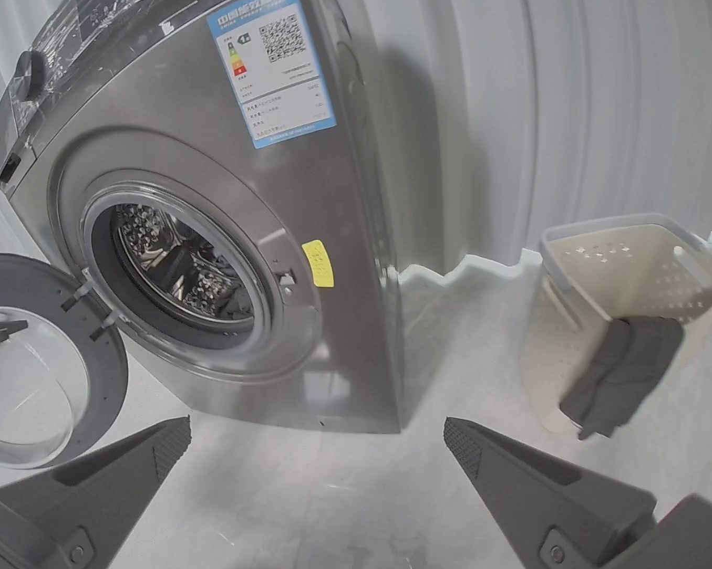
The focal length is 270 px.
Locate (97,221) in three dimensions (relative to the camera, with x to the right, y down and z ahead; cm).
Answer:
(-35.1, -8.9, 26.6)

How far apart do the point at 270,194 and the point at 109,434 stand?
40.00 inches

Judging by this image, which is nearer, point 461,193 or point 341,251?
point 341,251

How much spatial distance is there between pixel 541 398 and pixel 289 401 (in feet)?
1.69

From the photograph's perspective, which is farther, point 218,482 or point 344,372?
point 218,482

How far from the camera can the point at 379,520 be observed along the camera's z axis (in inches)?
17.08

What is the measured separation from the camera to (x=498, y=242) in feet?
2.82

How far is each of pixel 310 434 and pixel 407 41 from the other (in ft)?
3.15

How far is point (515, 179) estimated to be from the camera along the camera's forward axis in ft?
2.30

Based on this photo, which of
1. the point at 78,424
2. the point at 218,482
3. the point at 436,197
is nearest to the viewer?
the point at 78,424

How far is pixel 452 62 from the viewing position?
0.55 metres

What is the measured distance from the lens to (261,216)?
9.51 inches

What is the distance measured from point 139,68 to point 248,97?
0.11 metres

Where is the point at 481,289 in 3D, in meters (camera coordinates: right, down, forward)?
(0.409, 0.016, 0.862)

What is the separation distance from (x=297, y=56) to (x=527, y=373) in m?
0.69

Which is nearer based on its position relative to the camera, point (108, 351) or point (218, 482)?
point (108, 351)

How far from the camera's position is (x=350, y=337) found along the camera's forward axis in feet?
1.12

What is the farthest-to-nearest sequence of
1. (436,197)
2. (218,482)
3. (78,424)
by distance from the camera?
(436,197), (218,482), (78,424)

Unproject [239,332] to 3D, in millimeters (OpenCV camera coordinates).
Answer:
(-208, 87, 456)

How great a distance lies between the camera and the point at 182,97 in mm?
162

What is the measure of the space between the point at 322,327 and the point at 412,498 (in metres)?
0.42

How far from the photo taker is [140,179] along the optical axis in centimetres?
22.2

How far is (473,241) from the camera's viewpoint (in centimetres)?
92.1
